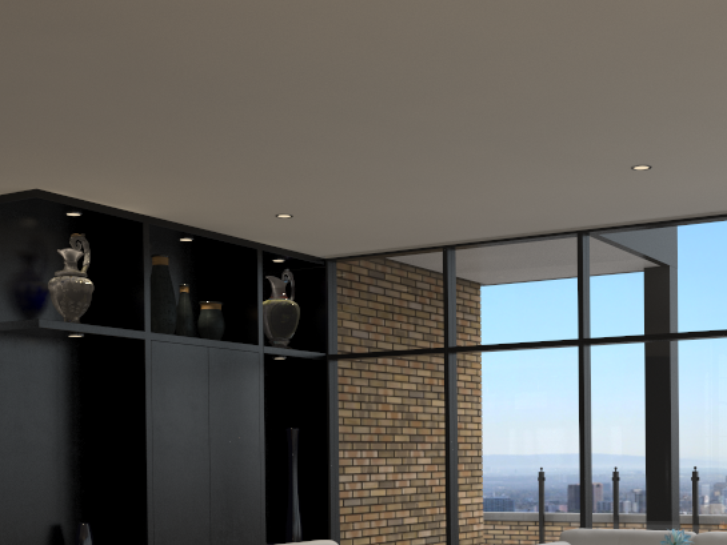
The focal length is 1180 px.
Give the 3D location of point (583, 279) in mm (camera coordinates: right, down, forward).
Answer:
(1394, 36, 7480)

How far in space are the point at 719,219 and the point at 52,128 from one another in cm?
387

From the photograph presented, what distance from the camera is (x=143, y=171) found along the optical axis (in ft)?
20.0

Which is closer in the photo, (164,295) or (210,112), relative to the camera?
(210,112)

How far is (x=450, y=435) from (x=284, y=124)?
3245 mm

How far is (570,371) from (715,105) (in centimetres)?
289

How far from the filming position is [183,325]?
7.53 m

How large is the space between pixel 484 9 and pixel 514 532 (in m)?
4.44

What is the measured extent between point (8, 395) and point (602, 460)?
3.54m

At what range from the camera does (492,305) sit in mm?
7872

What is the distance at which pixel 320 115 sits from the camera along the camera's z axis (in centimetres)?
512

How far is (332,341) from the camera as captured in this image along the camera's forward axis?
8.55 m

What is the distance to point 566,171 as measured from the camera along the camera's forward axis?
6.03 metres

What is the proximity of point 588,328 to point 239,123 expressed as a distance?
3.11 m

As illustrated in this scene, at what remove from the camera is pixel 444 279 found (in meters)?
8.04

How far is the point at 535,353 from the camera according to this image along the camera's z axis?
765 centimetres

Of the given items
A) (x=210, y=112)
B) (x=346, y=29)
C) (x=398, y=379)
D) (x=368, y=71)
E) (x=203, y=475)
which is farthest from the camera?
(x=398, y=379)

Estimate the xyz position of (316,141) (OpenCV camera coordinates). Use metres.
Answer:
(-0.20, -0.58, 5.53)

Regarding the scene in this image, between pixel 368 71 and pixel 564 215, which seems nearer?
pixel 368 71

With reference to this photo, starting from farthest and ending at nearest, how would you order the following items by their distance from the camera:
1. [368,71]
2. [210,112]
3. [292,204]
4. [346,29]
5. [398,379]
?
[398,379]
[292,204]
[210,112]
[368,71]
[346,29]

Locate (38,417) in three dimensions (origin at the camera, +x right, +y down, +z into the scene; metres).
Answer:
(-1.82, 0.82, 6.74)

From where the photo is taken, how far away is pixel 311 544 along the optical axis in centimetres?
625

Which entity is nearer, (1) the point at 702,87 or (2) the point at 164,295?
(1) the point at 702,87
